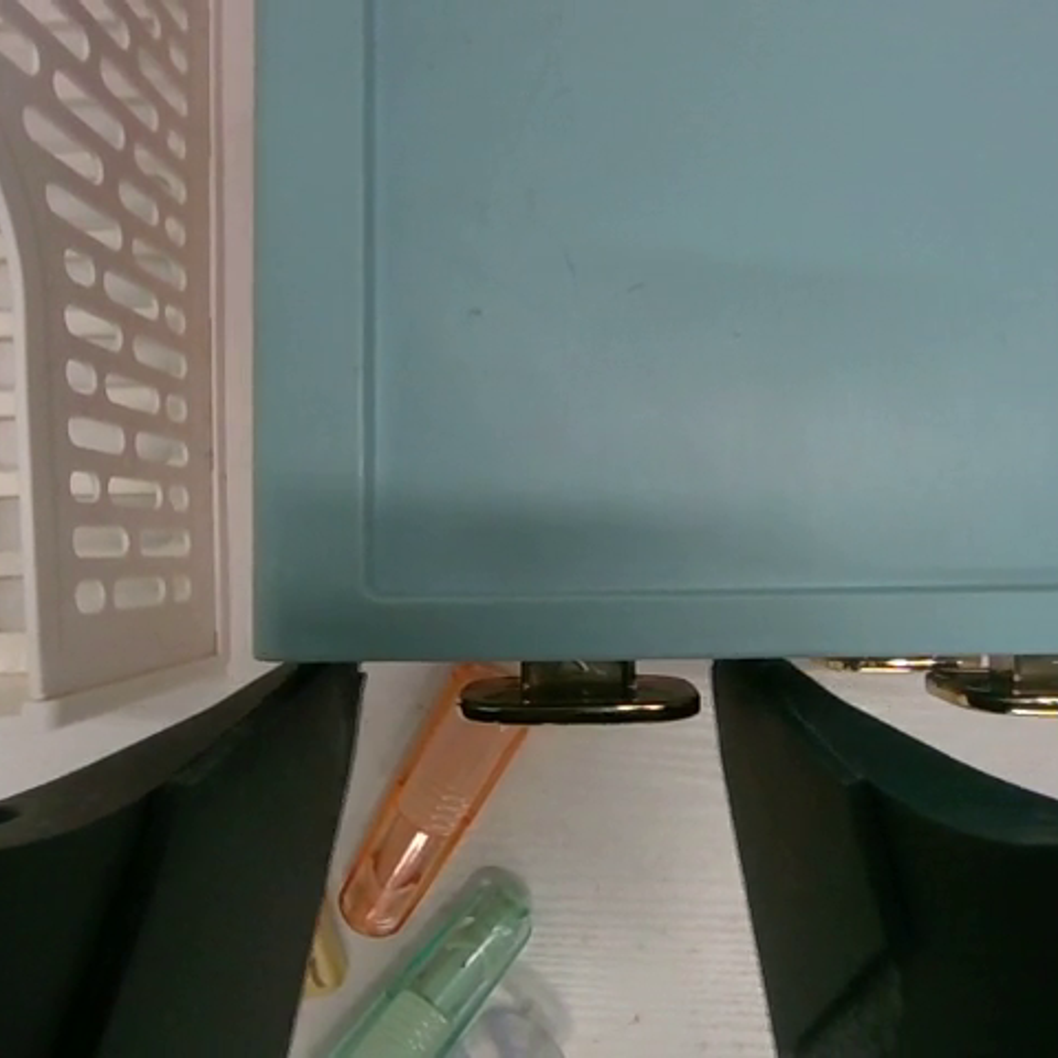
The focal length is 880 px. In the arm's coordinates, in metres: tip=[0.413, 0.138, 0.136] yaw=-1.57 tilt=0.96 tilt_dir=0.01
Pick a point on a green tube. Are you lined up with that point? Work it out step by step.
Green tube: pixel (422, 1012)
Spot straight below the gripper: (536, 647)
Error right in the image ≈ -0.037 m
Error up in the image ≈ -0.106 m
Image right, in the arm's axes = (cos(yaw), sin(yaw)) = (cos(-1.57), sin(-1.57)) = (0.001, -1.000)
Image up, in the arm's axes = (-sin(yaw), cos(yaw)) = (1.000, 0.001)
Move = error right × image right + error up × image up = -0.037 × (0.001, -1.000) + (-0.106) × (1.000, 0.001) = (-0.106, 0.037) m
Target = tip + move = (0.413, 0.138) + (-0.106, 0.037) = (0.307, 0.175) m
Length of the move = √((-0.106)² + 0.037²) = 0.112 m
Lined up (within 0.02 m)? 0.112 ≥ 0.02, so no
